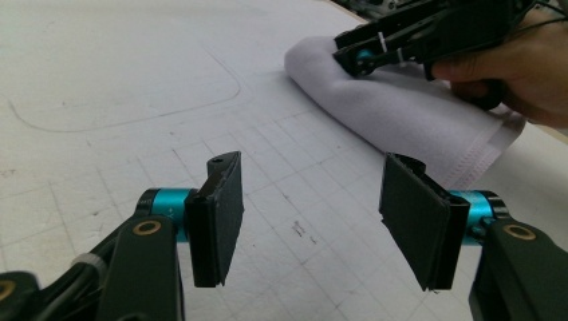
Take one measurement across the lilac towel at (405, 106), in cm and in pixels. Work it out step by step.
True size ~ 17.3 cm
Endpoints: (296, 44), (495, 158)
Size in pixels = sqrt((495 - 296)**2 + (158 - 44)**2) = 229 px
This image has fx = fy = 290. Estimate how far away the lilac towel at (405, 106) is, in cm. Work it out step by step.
Distance from the camera = focal length * true size / size in pixels = 290 * 17.3 / 229 = 21.9 cm
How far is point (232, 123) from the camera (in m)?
0.203
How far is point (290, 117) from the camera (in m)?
0.227
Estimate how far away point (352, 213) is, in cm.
17.3
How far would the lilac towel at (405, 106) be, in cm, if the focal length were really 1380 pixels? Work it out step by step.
Distance from the camera = focal length * true size / size in pixels = 1380 * 17.3 / 229 = 104.3 cm
